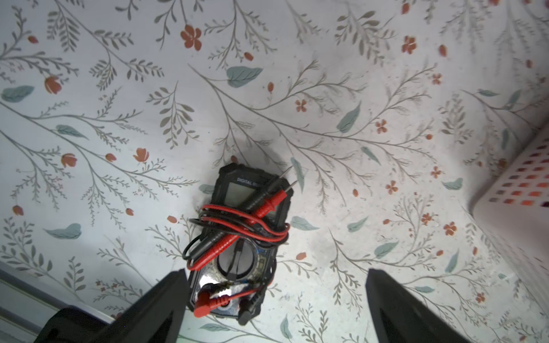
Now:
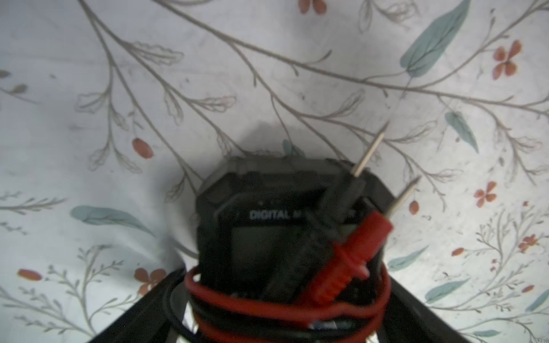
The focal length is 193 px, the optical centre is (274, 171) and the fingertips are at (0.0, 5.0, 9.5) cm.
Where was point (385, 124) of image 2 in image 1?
[334, 151]
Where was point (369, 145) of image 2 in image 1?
[328, 160]
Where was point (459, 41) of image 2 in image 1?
[359, 119]
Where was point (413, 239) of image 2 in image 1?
[359, 211]
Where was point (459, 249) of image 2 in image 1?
[387, 220]
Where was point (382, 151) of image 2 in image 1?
[335, 163]
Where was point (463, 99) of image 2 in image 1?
[366, 141]
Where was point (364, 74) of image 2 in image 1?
[322, 132]
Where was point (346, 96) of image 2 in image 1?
[316, 140]
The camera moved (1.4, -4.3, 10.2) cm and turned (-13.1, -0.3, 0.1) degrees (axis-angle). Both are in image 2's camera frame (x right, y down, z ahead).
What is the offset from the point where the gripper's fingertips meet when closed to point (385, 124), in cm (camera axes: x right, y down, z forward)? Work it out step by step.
Same point in image 1: (334, 151)
Lens distortion: small
With the camera's turn undone = (334, 151) rotated by (13.1, 0.3, -0.1) degrees = (338, 104)
Disparity in x = 338 - 385 = -47 px
Pixels from centre = 338 - 274 = 64 px
Depth = (focal length * move right - pixels from centre * move ahead) / disparity = (193 * 1.4 - 64 * 10.2) / (-47) = (270.2 - 652.8) / (-47) = -382.6 / (-47) = 8.1 cm
Right of the camera = (x - centre x) * depth / focal length = (385 - 274) * 8.1 / 193 = 4.7 cm
Down from the camera = (y - centre y) * depth / focal length = (124 - 171) * 8.1 / 193 = -2.0 cm
From the fingertips = (right, down, depth) - fingertips = (4.7, -2.0, 8.1) - (0.0, 5.0, 9.5) = (4.7, -7.0, -1.4) cm
Is that point where the fingertips would close? no
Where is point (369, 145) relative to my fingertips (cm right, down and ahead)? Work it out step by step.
Same point in image 1: (328, 160)
Lens distortion: small
With the camera's turn undone = (328, 160) rotated by (13.1, 0.3, -0.1) degrees = (331, 114)
Disparity in x = 331 - 369 = -38 px
Pixels from centre = 331 - 274 = 57 px
Depth = (focal length * move right - pixels from centre * move ahead) / disparity = (193 * 1.4 - 57 * 10.2) / (-38) = (270.2 - 581.4) / (-38) = -311.2 / (-38) = 8.2 cm
Right of the camera = (x - centre x) * depth / focal length = (369 - 274) * 8.2 / 193 = 4.0 cm
Down from the camera = (y - centre y) * depth / focal length = (145 - 171) * 8.2 / 193 = -1.1 cm
From the fingertips = (right, down, depth) - fingertips = (4.0, -1.1, 8.2) - (0.0, 5.0, 9.5) = (4.0, -6.1, -1.3) cm
Is that point where the fingertips would close? no
